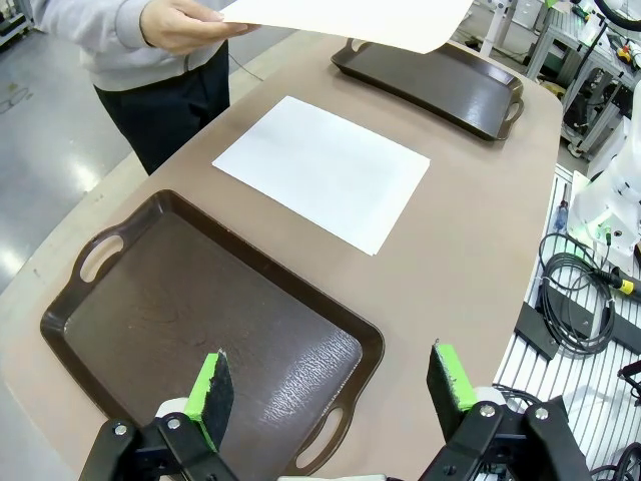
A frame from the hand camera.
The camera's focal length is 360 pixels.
Operator: What depth does the camera see the flat sheet located at column 324, row 171 at (centimeters)? Format: JSON
Robot: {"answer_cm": 56.4}
Operator: What's the camera's distance to point column 141, row 195 (centimeters)? Format: JSON
Robot: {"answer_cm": 52.3}
Operator: How far do you reckon the flat sheet located at column 324, row 171 is from point column 307, row 81 (centimeters)? Format: JSON
Robot: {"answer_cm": 24.4}
Operator: How far does point column 141, row 195 sit from point column 348, row 165 (centimeters)? Format: JSON
Robot: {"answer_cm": 33.4}
Operator: Which lies at the greater depth: point column 268, row 344 or point column 402, row 166? Format: JSON
Robot: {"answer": "point column 402, row 166"}
Operator: At what distance from the camera does point column 307, row 81 appear (centimeters)? Format: JSON
Robot: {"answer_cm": 67.8}
